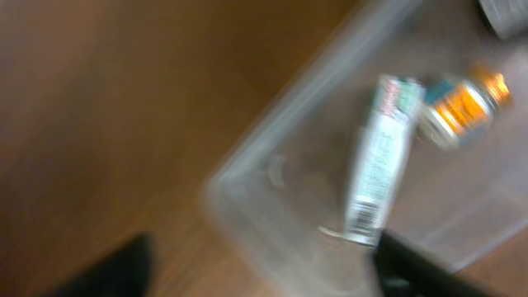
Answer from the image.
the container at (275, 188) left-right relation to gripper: right
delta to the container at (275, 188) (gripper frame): 1.1 cm to the right, 7.7 cm down and 14.8 cm forward
